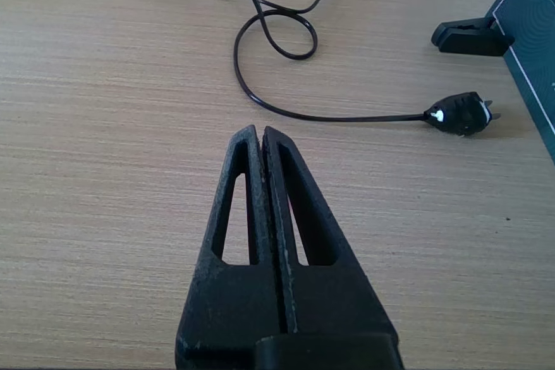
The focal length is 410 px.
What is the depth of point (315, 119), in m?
0.299
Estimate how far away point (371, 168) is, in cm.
28.1
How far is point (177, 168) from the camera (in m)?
0.272
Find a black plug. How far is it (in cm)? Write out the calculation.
Pixel: (459, 115)
Opposite edges: (431, 125), (489, 105)
Apparent size = √((489 − 431)² + (125 − 105)²) = 61 px
Physical size ≈ 4.3 cm
Depth = focal length × physical size / apparent size = 410 × 4.3 / 61 = 28.9 cm
